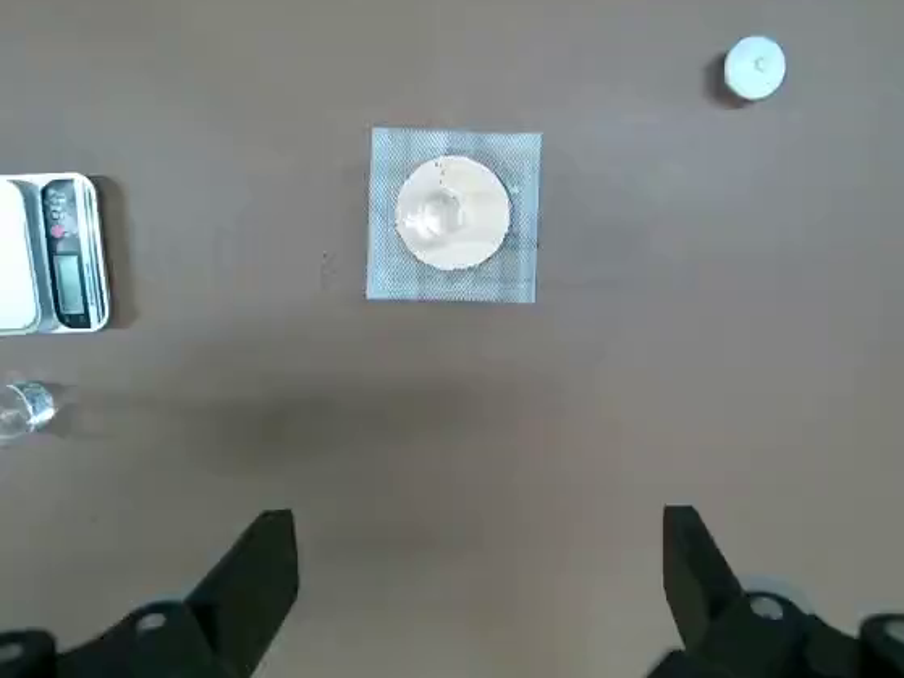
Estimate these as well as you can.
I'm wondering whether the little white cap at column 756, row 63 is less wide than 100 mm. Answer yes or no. yes
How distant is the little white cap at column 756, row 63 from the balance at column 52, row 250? 658 mm
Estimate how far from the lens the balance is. 578 mm
